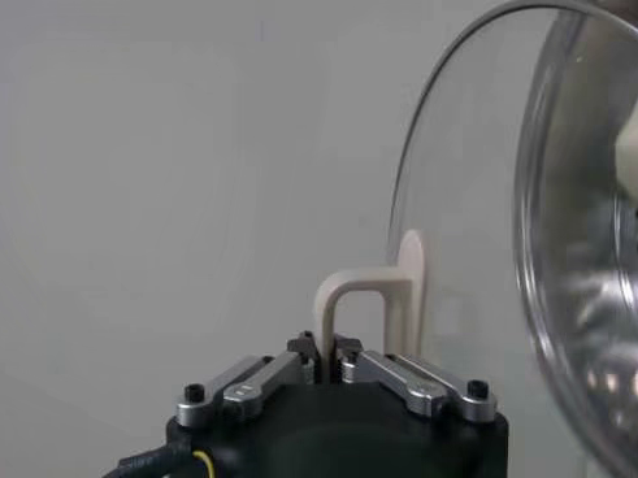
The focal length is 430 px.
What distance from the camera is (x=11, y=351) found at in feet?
1.936

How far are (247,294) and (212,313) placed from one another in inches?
2.24

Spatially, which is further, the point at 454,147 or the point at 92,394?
the point at 92,394

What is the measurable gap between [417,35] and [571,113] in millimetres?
257

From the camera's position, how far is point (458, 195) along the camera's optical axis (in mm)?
526

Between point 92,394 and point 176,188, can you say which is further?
point 92,394

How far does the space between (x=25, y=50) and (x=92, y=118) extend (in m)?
0.117

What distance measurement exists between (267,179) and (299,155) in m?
0.052

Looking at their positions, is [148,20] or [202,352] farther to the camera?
[202,352]

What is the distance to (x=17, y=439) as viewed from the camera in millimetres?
614

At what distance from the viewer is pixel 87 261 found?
1.858 ft

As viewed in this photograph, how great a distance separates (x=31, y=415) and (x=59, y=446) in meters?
0.062

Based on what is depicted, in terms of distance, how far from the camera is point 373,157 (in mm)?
534

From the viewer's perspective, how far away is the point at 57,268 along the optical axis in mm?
568

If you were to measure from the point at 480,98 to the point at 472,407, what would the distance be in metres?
0.439

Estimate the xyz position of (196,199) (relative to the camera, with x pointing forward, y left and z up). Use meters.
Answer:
(0.549, 0.160, 0.052)

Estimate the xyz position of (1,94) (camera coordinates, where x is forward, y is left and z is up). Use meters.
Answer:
(0.530, 0.410, 0.187)

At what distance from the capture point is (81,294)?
57.4cm

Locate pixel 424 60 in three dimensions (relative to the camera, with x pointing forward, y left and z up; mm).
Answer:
(512, -124, 212)

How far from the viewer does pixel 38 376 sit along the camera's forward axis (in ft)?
1.956

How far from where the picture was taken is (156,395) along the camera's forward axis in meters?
0.598
